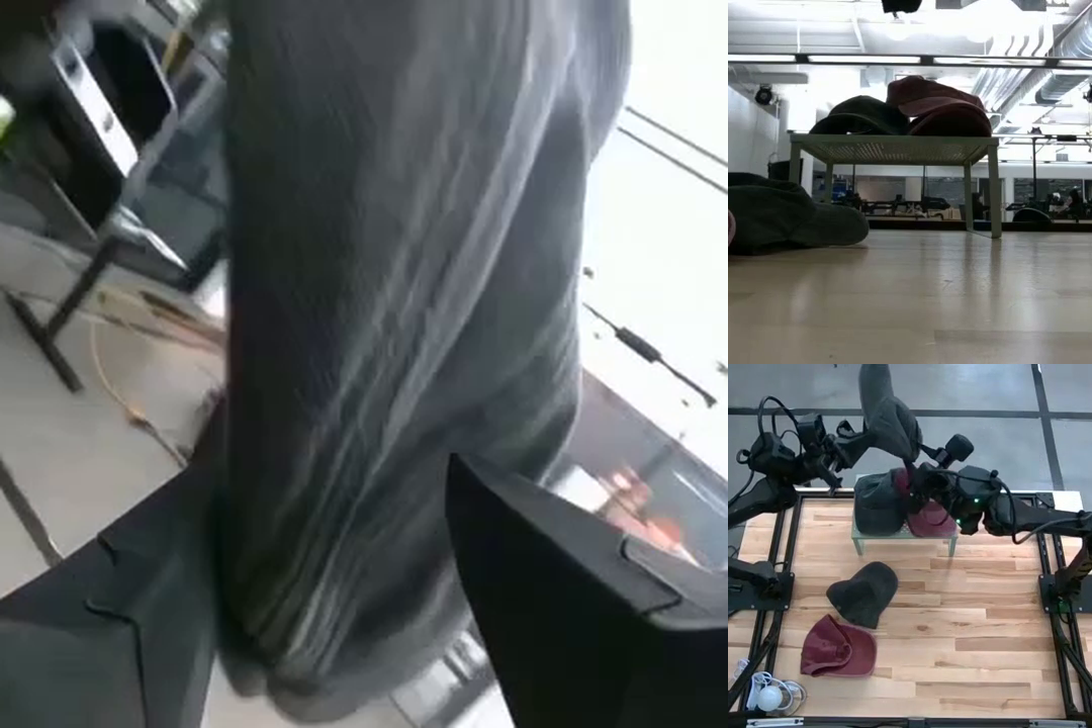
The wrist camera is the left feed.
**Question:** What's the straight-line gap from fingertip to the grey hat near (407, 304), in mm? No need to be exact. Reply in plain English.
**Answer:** 33 millimetres from the fingertips.

